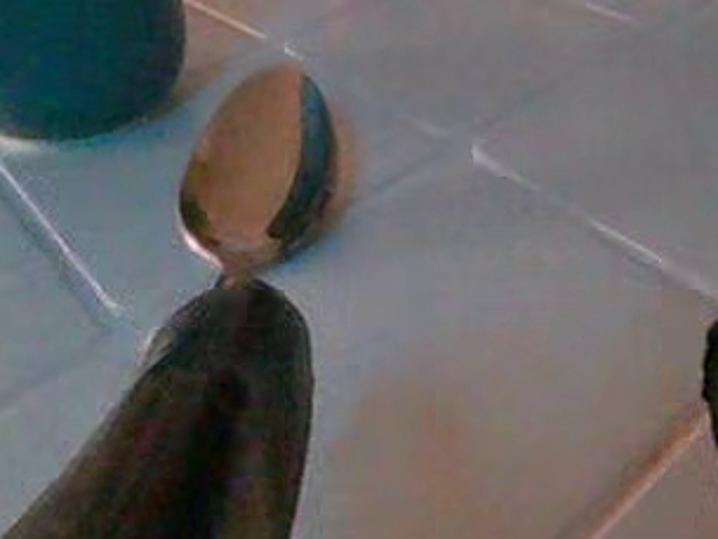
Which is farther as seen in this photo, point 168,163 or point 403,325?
point 168,163

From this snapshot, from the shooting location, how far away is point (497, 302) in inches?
7.84

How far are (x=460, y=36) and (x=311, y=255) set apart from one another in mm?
141

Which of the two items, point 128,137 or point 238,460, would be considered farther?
point 128,137

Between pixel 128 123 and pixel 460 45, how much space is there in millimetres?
112

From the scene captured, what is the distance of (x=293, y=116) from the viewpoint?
0.236 metres

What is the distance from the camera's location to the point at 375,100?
288 mm

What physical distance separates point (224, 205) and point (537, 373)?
8.5 cm

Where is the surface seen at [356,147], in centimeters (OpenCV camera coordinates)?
(0.0, -3.3, 26.2)

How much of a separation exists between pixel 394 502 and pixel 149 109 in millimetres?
158

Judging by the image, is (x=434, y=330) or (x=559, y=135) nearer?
(x=434, y=330)

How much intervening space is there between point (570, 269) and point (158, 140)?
0.433ft

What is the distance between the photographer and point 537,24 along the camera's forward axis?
329mm

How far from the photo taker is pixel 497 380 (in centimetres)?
17.7

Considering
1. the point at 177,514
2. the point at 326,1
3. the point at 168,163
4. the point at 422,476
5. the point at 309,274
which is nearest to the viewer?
the point at 177,514

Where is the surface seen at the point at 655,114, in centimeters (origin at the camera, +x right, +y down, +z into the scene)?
(8.4, -4.4, 26.3)

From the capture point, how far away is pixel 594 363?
179 mm

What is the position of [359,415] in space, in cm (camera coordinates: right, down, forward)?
(0.0, 2.7, 17.3)

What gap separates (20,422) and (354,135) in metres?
0.124

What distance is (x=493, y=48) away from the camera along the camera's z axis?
1.034 feet

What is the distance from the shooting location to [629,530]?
0.144 m

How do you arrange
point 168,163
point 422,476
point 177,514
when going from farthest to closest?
point 168,163 > point 422,476 > point 177,514

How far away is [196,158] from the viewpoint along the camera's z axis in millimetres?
235
